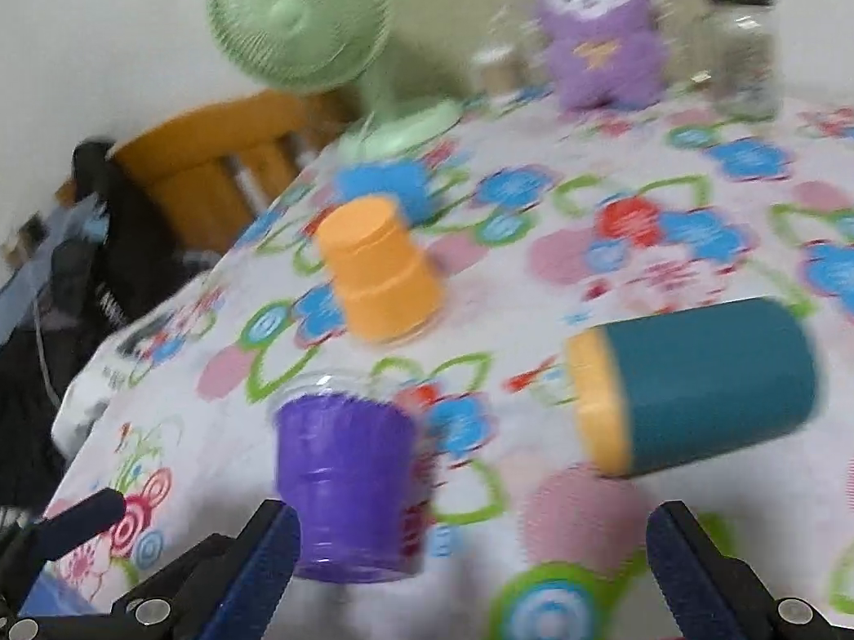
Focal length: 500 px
For a loop over y counting down from height-1 in top-left-origin pixel coordinates, which is reached first, the orange cup located at (383, 280) or the purple plastic cup located at (342, 446)? The purple plastic cup
Sweeping a ruler's edge top-to-bottom across the picture, which object does it meet first, the orange cup located at (383, 280) or the purple plastic cup located at (342, 446)? The orange cup
If an editor dragged the two together until they overlapped, respecting occlusion by depth, which of the orange cup located at (383, 280) or the purple plastic cup located at (342, 446) would stay fully visible? The purple plastic cup
Suppose a leash fixed at the camera lets a toy go as far as the purple plastic cup located at (342, 446) at most. Could the toy get to the orange cup located at (383, 280)? No
